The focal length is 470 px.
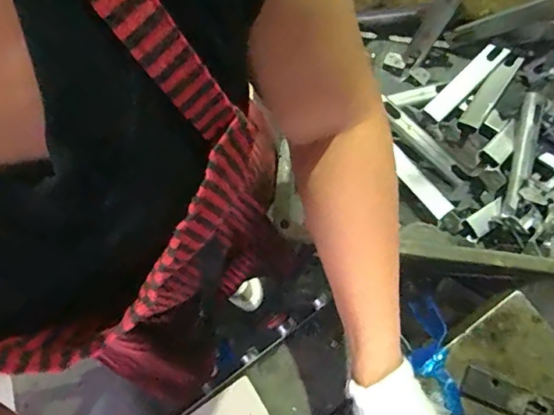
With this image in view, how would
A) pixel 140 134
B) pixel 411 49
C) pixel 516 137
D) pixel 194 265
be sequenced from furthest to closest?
pixel 411 49 > pixel 516 137 > pixel 194 265 > pixel 140 134

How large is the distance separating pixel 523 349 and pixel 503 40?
0.440 meters

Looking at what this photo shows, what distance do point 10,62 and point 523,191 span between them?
0.580 metres

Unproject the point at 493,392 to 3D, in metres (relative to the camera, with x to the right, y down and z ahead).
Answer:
(0.202, 0.173, 0.431)

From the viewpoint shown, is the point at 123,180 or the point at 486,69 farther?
the point at 486,69

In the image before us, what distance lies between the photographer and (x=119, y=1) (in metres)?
0.166

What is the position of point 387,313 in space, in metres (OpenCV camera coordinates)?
(0.079, 0.076, 0.336)

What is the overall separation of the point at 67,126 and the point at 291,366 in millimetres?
425

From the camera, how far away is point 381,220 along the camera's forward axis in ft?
1.116

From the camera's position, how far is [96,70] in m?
0.177

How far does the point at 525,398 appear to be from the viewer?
42.6 cm

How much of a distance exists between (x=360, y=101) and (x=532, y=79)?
483 millimetres

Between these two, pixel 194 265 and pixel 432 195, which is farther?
pixel 432 195

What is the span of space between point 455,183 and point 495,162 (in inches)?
2.16

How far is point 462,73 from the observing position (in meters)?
0.681

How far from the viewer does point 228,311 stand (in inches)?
50.70

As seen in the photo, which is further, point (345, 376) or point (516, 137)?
point (516, 137)

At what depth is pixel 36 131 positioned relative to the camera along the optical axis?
176 millimetres

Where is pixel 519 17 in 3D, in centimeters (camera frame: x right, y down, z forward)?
(32.6, -25.4, 63.8)

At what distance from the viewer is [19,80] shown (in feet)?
0.534

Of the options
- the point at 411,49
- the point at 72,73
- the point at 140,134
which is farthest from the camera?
the point at 411,49

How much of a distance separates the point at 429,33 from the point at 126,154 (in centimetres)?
56.7

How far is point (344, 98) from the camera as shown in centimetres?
29.9
